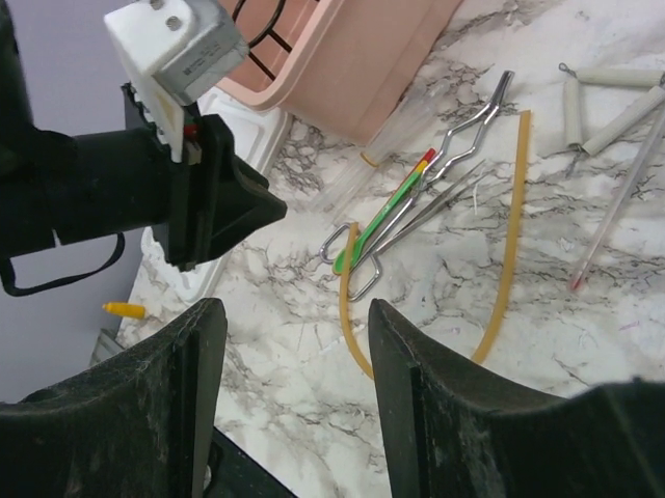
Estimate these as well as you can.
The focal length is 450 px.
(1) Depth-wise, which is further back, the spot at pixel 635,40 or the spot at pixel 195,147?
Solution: spot at pixel 635,40
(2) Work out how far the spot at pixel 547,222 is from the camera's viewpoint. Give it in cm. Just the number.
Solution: 33.3
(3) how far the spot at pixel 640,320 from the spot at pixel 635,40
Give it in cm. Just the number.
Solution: 19.7
